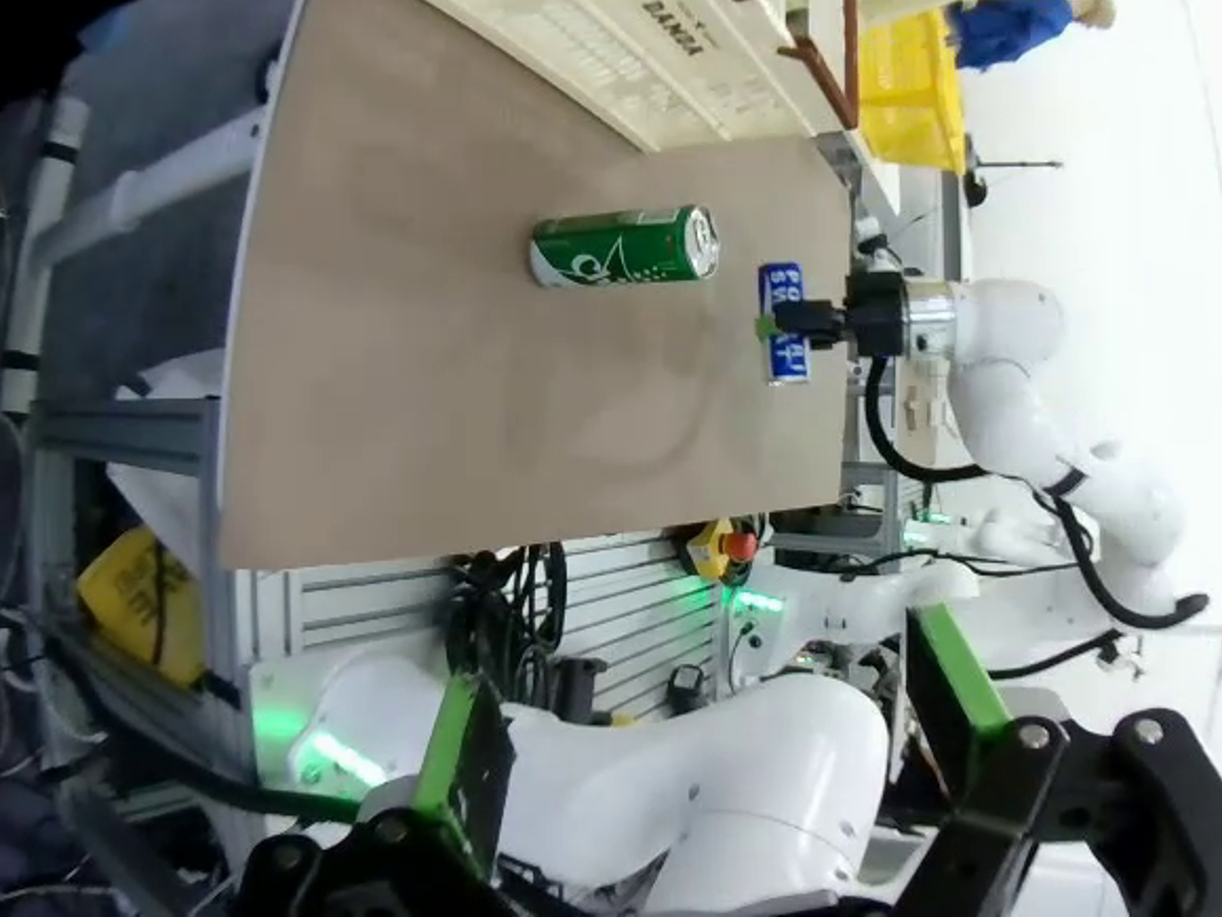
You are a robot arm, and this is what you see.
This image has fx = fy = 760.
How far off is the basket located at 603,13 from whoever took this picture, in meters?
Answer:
0.453 meters
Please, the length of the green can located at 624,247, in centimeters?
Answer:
14.1 centimeters
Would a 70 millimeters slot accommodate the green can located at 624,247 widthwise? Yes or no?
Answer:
Yes
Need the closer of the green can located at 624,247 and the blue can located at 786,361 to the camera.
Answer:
The green can
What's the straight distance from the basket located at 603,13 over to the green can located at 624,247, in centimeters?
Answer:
16.2 centimeters
